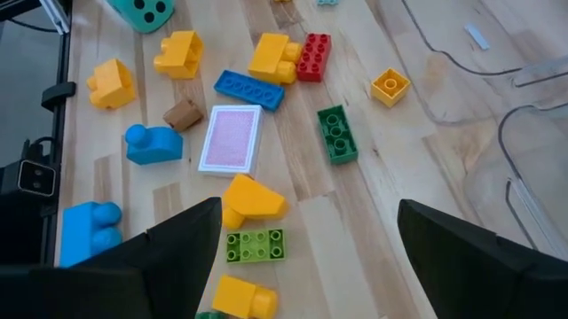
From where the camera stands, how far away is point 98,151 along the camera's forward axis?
0.415 m

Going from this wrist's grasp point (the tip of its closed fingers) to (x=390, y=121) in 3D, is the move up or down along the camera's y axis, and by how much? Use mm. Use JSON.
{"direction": "up", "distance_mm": 64}

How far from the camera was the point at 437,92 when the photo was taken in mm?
344

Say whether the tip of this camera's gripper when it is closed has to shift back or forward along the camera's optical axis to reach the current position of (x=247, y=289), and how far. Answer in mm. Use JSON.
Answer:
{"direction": "forward", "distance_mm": 165}

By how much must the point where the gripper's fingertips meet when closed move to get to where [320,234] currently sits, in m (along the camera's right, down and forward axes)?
(0.029, 0.061, 0.201)

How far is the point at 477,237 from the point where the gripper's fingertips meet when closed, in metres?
0.053

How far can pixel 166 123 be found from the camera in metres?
0.376

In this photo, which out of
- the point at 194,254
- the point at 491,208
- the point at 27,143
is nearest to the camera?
the point at 194,254

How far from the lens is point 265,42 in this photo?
0.386m

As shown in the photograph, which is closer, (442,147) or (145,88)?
(442,147)

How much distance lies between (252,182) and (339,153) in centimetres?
10.2

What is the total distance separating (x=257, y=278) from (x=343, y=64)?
11.35 inches

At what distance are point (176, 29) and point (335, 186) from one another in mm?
376

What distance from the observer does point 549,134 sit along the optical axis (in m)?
0.301

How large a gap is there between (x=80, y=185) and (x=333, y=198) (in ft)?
1.142

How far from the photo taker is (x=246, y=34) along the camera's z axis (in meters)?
0.442

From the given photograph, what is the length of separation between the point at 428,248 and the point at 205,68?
1.362 ft

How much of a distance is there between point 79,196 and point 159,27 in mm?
298

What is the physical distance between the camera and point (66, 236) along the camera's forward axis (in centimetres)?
33.5

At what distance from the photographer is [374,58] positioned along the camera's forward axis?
0.380 meters

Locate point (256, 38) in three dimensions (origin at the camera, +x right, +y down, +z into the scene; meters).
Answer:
(-0.043, -0.184, 0.434)

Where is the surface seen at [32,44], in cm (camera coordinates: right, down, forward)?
(-47.9, -22.0, 54.2)

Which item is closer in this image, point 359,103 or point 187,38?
point 359,103

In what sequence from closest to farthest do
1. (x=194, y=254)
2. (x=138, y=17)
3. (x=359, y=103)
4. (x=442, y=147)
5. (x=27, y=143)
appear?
1. (x=194, y=254)
2. (x=442, y=147)
3. (x=359, y=103)
4. (x=27, y=143)
5. (x=138, y=17)

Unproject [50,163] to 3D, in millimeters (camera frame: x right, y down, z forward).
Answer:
(-339, 5, 412)

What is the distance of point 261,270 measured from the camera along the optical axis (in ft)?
1.013
